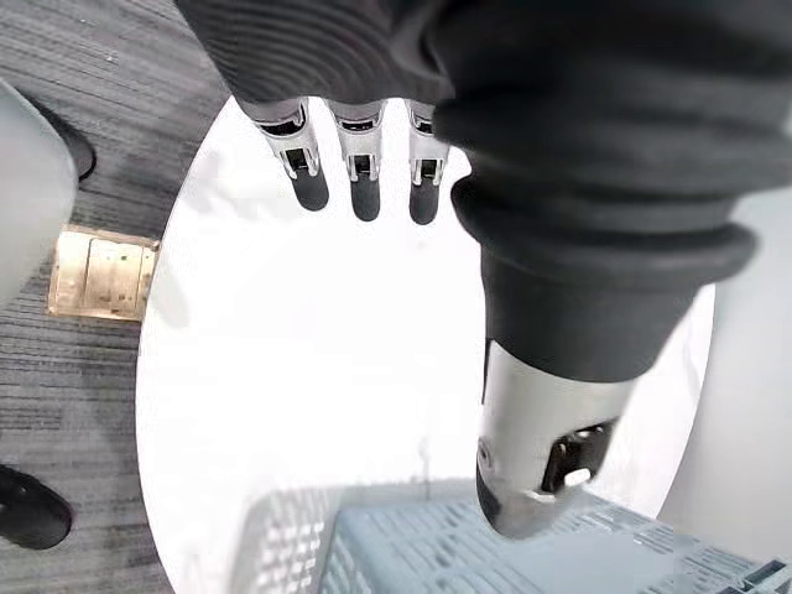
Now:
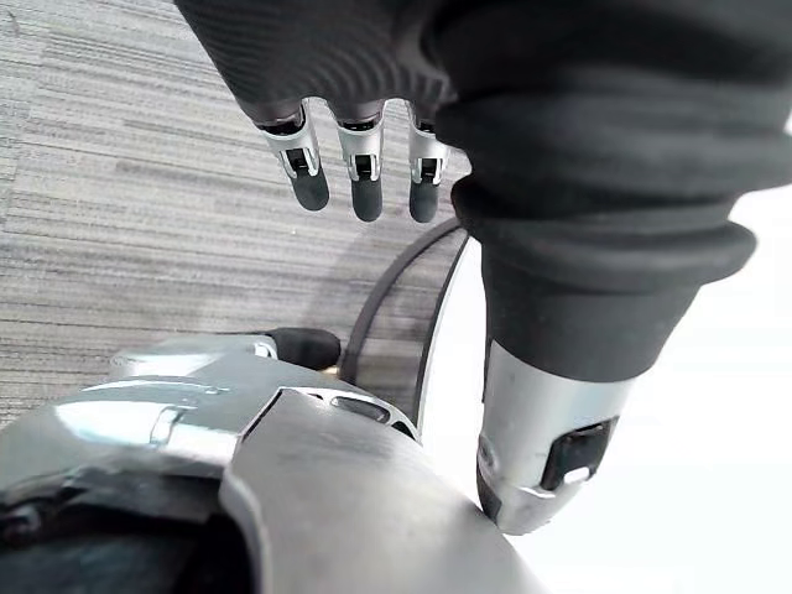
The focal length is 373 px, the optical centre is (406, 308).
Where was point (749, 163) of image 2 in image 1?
on the gripper
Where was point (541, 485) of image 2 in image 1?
on the gripper
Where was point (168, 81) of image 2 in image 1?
out of view
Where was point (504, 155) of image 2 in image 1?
on the gripper
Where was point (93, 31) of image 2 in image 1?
out of view
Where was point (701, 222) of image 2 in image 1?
on the gripper
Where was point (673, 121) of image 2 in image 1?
on the gripper
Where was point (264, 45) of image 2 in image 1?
on the gripper
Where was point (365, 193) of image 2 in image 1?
on the gripper
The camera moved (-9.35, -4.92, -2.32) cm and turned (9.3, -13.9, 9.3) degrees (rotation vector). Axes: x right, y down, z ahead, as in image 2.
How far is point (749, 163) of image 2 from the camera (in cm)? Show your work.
Same point in image 1: it moves with the camera, so can't triangulate
Depth by eye: about 4.6 cm
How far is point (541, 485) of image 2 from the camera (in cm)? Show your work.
Same point in image 1: it moves with the camera, so can't triangulate
Depth by eye: about 8.1 cm
